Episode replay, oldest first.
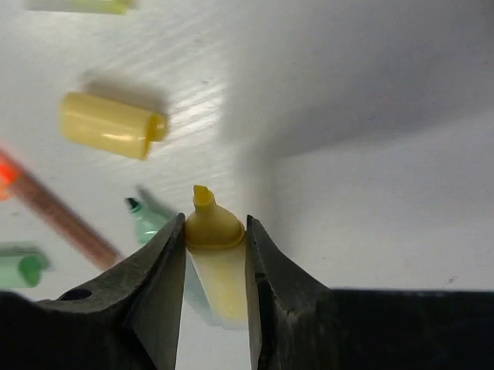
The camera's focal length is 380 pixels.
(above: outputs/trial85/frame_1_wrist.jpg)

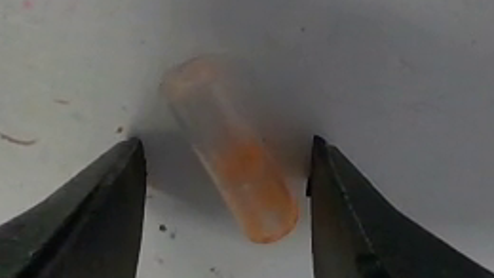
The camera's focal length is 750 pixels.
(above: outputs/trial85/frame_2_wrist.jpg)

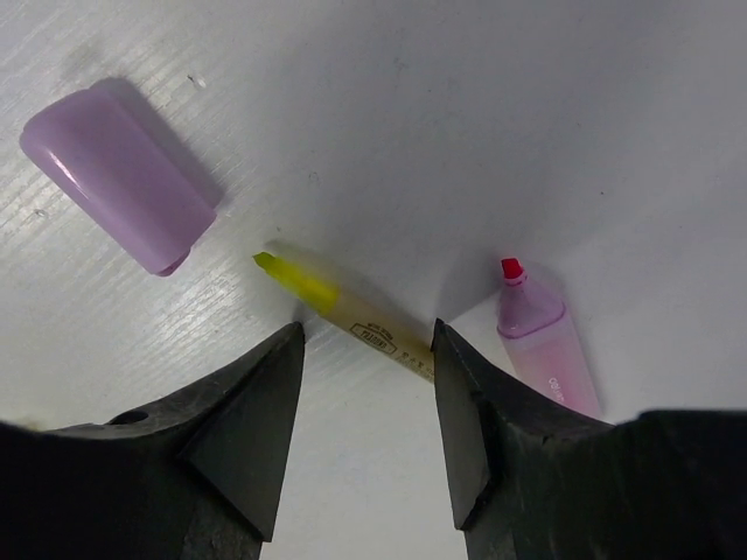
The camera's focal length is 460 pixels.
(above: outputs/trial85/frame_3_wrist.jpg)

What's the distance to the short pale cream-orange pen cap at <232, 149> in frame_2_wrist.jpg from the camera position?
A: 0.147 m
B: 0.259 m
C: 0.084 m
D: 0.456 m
A
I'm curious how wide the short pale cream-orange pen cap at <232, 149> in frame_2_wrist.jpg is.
0.014 m.
